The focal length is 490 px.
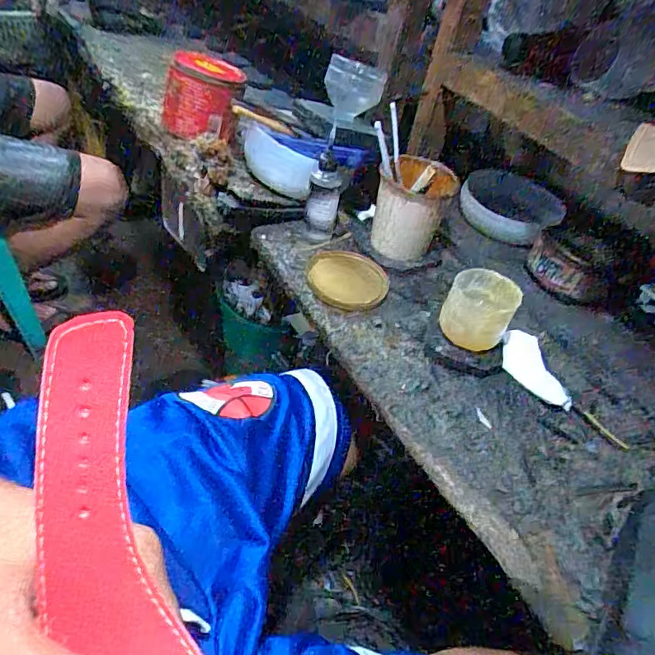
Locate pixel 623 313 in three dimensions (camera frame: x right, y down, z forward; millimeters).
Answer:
(342, -17, 572)

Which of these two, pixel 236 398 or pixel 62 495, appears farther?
pixel 236 398

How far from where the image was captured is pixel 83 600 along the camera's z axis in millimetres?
170

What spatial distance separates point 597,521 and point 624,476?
60 millimetres

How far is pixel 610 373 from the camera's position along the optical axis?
0.52 m

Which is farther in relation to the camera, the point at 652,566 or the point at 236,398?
the point at 236,398

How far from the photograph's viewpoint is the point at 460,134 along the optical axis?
625 mm

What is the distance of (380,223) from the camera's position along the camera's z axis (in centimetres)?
59.9

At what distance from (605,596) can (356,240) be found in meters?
0.44

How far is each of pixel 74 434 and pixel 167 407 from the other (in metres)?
0.32

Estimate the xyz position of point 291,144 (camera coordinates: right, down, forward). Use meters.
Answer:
(-0.045, -0.232, 0.627)

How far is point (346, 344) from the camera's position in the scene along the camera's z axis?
1.693 ft

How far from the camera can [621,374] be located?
523 millimetres

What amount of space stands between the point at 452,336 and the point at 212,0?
3.041 feet

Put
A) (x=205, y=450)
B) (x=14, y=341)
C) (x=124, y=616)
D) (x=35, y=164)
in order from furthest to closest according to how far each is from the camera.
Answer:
1. (x=14, y=341)
2. (x=35, y=164)
3. (x=205, y=450)
4. (x=124, y=616)

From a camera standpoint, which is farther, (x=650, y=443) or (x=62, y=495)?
(x=650, y=443)

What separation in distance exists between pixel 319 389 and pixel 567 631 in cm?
32.9

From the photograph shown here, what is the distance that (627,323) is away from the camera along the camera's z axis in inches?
22.26

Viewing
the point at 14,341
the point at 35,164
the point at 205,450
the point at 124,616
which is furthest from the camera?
the point at 14,341

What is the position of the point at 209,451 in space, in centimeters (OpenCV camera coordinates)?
(-11.0, 11.6, 46.4)

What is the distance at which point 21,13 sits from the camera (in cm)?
111.7

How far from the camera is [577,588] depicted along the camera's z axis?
36.9cm

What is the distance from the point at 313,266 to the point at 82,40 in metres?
0.79
